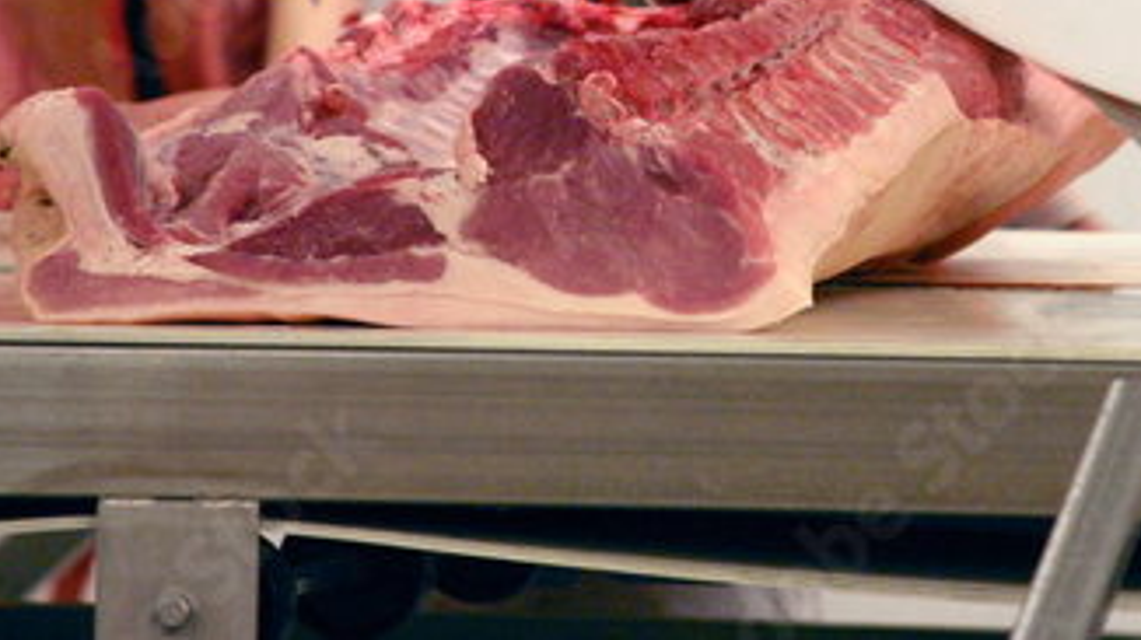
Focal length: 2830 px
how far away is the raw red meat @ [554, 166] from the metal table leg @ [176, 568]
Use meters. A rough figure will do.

Just about 0.27 meters.

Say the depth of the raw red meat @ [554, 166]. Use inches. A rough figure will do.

I'd say 52 inches.

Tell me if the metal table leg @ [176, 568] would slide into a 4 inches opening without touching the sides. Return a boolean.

true

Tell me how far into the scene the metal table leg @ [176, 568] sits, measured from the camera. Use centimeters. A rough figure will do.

It's about 115 centimeters away.

